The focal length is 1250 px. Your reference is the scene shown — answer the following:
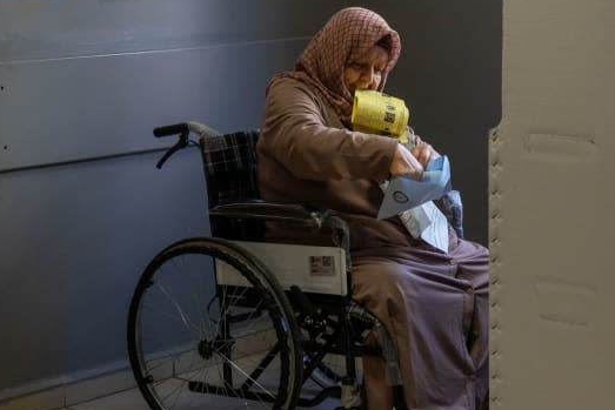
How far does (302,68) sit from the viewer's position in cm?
336

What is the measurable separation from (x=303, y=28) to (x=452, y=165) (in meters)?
0.71

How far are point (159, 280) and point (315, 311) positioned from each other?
1.05 metres

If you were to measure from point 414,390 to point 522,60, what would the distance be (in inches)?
53.0

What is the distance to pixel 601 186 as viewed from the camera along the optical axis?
5.84ft

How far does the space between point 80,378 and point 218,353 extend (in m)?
0.73

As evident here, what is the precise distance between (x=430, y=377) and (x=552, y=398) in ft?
3.77

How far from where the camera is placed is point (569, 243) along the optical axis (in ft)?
5.99

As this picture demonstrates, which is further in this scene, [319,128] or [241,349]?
[241,349]

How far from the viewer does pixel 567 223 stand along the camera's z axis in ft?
5.98

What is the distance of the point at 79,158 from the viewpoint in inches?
145

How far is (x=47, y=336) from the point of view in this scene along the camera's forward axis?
12.2 feet

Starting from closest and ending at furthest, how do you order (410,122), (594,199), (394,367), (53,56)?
(594,199) < (394,367) < (53,56) < (410,122)

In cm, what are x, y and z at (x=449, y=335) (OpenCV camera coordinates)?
(35, 32, 308)

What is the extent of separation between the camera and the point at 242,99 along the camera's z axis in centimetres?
415

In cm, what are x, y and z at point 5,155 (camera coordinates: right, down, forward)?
(-84, -14, 351)

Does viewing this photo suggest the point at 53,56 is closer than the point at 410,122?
Yes

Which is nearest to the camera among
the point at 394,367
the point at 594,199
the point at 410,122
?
the point at 594,199

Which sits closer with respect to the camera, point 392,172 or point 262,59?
point 392,172

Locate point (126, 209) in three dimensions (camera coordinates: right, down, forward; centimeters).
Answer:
(-56, 1, 387)

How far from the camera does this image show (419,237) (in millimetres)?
3243

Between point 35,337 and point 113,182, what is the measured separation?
52 centimetres

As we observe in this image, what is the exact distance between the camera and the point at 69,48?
11.9 feet
